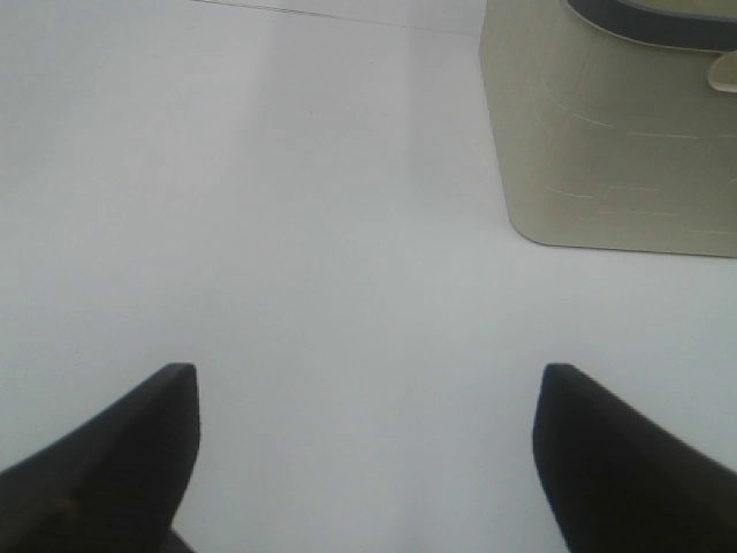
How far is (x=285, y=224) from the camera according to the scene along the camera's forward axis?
443 mm

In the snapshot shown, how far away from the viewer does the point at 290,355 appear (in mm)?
372

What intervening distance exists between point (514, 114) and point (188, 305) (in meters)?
0.28

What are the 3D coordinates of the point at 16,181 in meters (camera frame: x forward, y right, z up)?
(0.451, -0.273, 0.058)

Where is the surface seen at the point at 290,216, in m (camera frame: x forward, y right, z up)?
(0.449, -0.061, 0.032)

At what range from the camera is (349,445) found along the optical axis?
337 mm

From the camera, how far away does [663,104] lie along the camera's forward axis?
33.3 centimetres

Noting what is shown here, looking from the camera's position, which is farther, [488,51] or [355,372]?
[488,51]

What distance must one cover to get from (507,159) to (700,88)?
16.0 cm

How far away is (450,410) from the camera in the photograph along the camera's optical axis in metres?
0.36

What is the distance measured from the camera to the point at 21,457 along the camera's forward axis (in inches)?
12.53

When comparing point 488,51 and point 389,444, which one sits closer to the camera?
point 389,444

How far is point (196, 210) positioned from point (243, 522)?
9.19 inches

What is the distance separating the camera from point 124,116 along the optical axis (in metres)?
0.51

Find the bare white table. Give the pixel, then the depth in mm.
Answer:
(288, 230), 438 mm

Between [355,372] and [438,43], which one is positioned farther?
[438,43]

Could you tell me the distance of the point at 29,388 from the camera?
34.6cm

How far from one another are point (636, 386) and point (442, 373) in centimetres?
12.7
